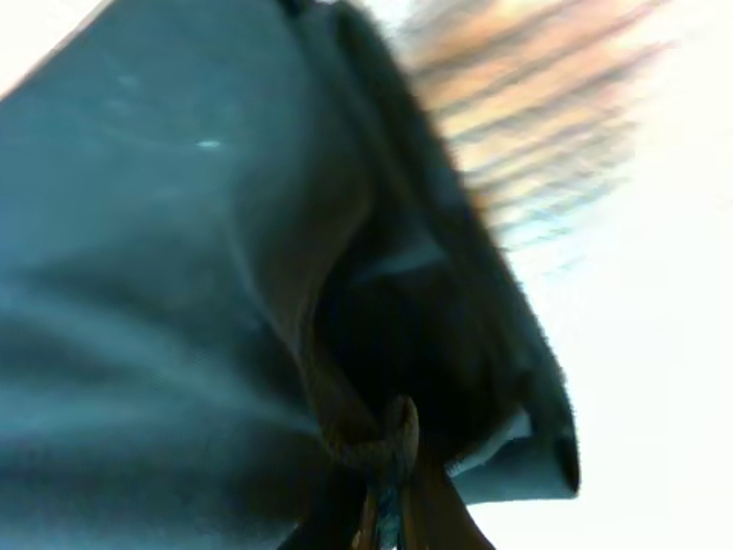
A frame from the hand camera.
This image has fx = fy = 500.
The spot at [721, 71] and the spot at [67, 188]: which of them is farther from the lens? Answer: I think the spot at [67, 188].
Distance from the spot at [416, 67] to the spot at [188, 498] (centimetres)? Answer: approx 16.5 cm
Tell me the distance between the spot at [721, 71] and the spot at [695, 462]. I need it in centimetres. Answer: About 12.9 cm.
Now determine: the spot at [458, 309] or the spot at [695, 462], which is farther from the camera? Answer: The spot at [695, 462], it's more distant.
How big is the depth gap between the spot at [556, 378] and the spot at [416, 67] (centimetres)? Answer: The spot at [556, 378] is farther by 3.8 cm.
